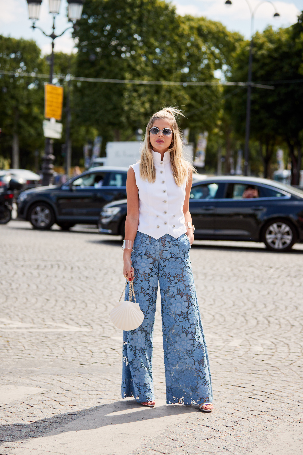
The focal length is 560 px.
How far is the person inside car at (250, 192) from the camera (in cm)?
1198.4
